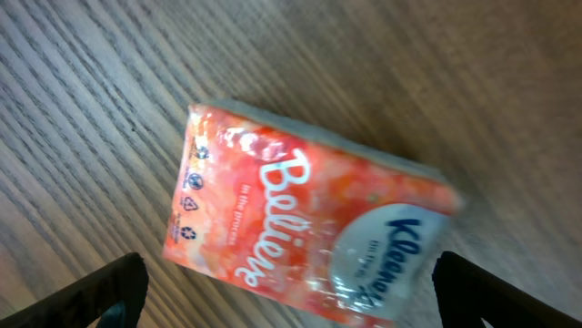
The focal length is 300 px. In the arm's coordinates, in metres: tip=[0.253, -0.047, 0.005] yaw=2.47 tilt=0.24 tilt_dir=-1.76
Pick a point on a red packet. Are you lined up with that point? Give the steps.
Red packet: at (310, 217)
Spot straight below the gripper: (288, 269)
Offset right in the image ~ 0.007 m
Offset up in the image ~ 0.025 m
Image right, in the arm's axes = (cos(yaw), sin(yaw)) = (cos(2.47), sin(2.47)) = (-0.783, 0.622)
Image up, in the arm's axes = (-sin(yaw), cos(yaw)) = (-0.622, -0.783)
Move = offset right * image right + offset up * image up = 0.007 * (-0.783, 0.622) + 0.025 * (-0.622, -0.783) = (-0.021, -0.015) m
New position = tip + move = (0.253, -0.047) + (-0.021, -0.015) = (0.232, -0.062) m
Distance to move = sqrt((-0.021)**2 + (-0.015)**2) = 0.026 m
Lined up (within 0.02 m)? 0.026 >= 0.02, so no
